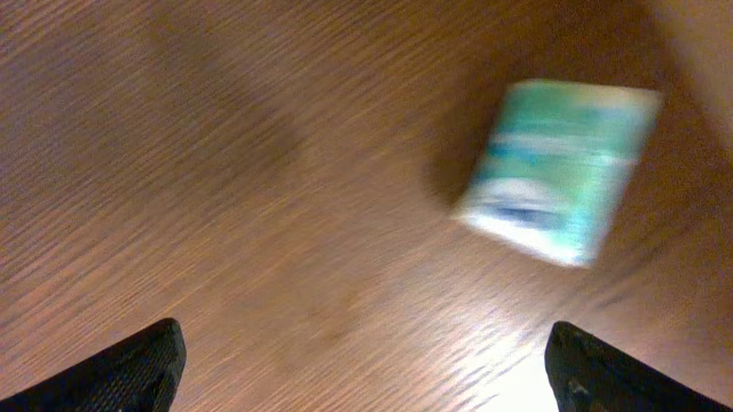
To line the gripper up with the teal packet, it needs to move 9.0 cm to the right.
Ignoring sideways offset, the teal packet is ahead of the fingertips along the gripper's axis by 8.7 cm.
